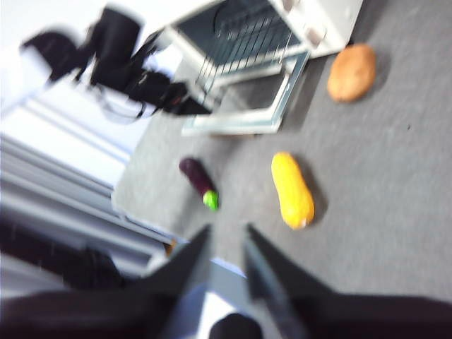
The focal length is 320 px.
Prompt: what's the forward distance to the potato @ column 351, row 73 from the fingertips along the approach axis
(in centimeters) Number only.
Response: 36.2

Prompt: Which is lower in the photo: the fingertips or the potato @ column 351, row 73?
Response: the fingertips

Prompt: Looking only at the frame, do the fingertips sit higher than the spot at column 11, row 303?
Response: yes

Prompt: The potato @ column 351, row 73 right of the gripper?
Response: yes

